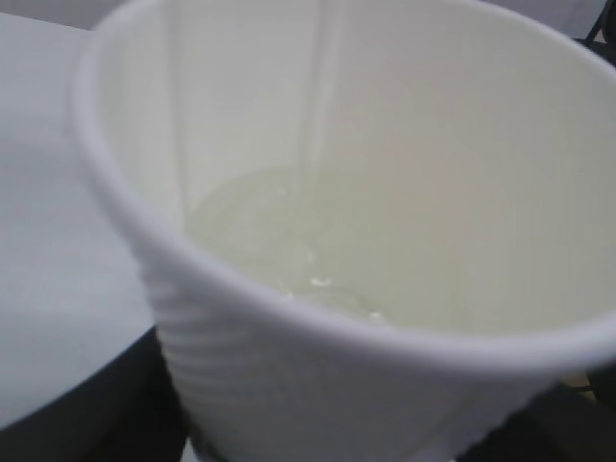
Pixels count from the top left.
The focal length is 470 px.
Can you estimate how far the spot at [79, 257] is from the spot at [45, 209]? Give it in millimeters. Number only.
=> 45
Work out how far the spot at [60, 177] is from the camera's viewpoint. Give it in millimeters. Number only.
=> 318
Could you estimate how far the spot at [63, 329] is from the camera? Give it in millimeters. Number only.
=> 240
